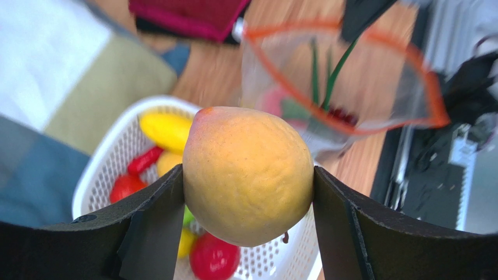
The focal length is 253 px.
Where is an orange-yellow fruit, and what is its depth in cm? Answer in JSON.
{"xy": [248, 175], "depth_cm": 12.0}
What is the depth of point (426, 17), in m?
0.57
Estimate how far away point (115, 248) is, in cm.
6.7
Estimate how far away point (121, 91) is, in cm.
38.5
